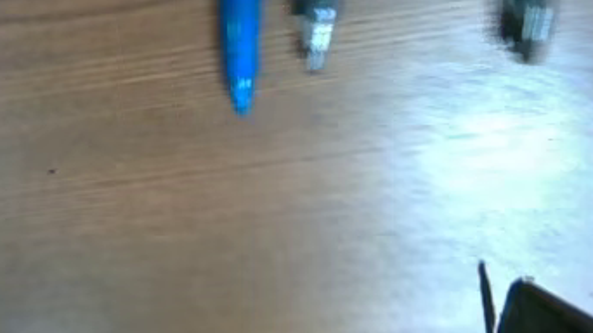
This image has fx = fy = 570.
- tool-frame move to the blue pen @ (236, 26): Right: 0.00 m, up: 0.02 m and forward: 0.11 m
